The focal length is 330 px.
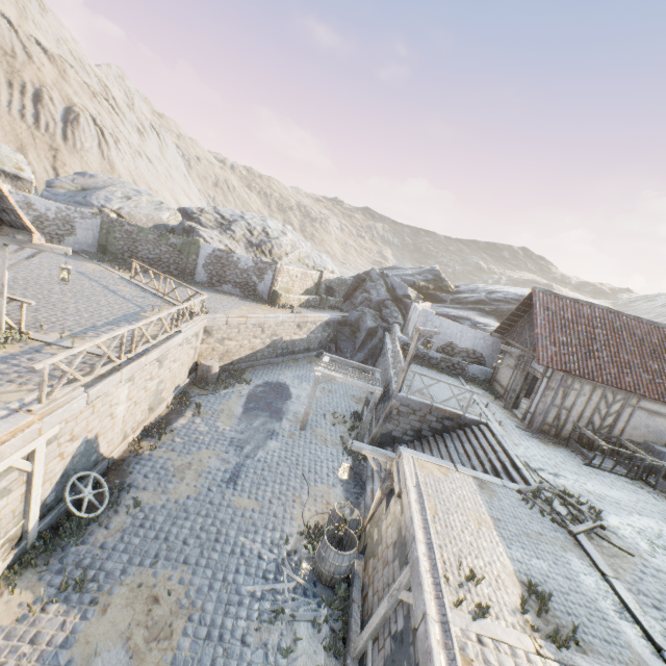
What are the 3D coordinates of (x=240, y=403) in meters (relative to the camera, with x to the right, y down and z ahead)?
(-4.55, 3.47, 16.45)

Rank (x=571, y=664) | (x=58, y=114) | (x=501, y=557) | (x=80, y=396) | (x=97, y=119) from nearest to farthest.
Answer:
(x=571, y=664)
(x=501, y=557)
(x=80, y=396)
(x=58, y=114)
(x=97, y=119)

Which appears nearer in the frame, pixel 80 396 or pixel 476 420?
pixel 80 396

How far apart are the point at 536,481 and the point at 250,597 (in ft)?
28.5

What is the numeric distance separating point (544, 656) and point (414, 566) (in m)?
2.11

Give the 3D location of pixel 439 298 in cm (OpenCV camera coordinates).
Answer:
(1102, -360, 3441)

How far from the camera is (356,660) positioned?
6914mm

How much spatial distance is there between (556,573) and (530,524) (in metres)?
1.37

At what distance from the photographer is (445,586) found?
5.81 metres

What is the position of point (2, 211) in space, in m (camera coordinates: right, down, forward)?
(-8.21, -3.01, 8.27)

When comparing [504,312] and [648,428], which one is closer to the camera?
[648,428]

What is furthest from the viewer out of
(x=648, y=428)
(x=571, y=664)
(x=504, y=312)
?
(x=504, y=312)

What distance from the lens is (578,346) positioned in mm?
14422

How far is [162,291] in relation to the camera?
18.6 meters

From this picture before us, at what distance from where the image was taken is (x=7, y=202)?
7961 millimetres

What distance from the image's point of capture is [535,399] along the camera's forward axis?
48.4 feet

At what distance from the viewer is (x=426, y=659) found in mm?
4688

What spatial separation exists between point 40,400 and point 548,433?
17.3 meters

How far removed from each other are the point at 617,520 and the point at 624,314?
1042 cm

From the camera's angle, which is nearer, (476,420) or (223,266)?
(476,420)

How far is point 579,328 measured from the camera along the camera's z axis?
1489 cm

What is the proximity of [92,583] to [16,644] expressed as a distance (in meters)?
1.35

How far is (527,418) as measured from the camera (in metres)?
14.9
